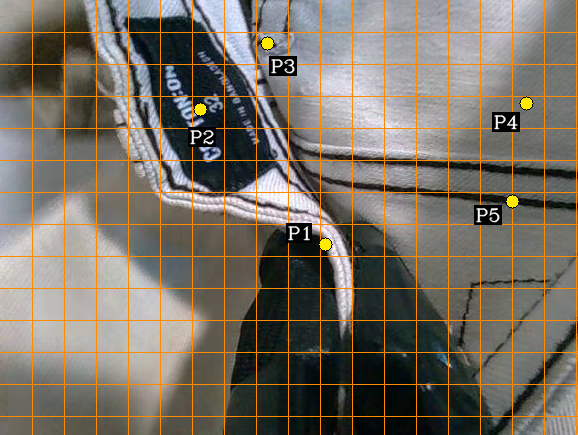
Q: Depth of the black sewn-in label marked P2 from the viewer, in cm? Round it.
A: 7 cm
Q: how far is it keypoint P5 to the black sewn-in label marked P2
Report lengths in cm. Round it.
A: 6 cm
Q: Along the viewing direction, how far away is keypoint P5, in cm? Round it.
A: 8 cm
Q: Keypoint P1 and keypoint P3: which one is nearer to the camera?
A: Keypoint P1
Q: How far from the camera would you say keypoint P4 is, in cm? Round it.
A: 7 cm
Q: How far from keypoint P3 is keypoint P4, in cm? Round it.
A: 6 cm
